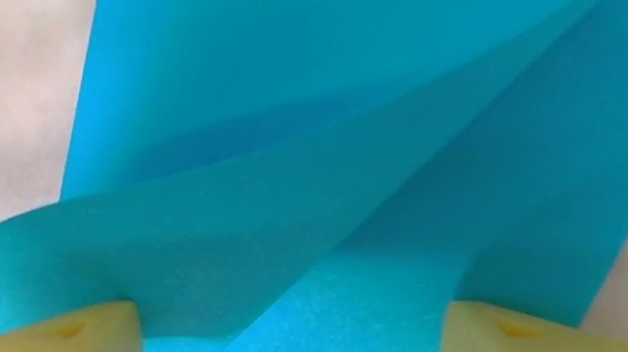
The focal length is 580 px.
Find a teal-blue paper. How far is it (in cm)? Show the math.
Pixel: (395, 82)
Endpoints: (88, 52), (624, 237)
Size in pixels = sqrt((624 - 88)^2 + (237 - 52)^2) = 567 px
Physical size: about 9.7 cm
Depth = focal length * physical size / size in pixels = 580 * 9.7 / 567 = 9.9 cm
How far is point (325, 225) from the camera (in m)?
0.097
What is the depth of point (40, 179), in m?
0.123
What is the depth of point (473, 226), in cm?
9.2
